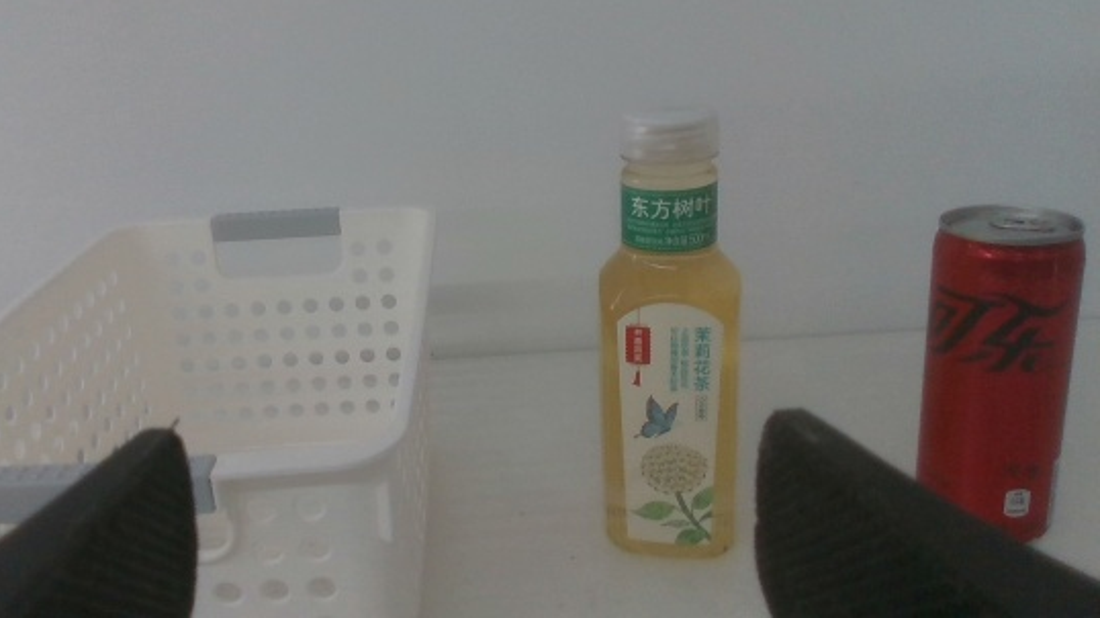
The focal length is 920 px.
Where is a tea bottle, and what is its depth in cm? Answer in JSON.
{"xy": [667, 373], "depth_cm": 39.0}
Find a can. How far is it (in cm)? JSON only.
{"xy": [1002, 363], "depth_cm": 37.5}
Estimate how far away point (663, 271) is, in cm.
37.8
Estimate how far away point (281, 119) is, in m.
0.60
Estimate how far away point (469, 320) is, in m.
0.65
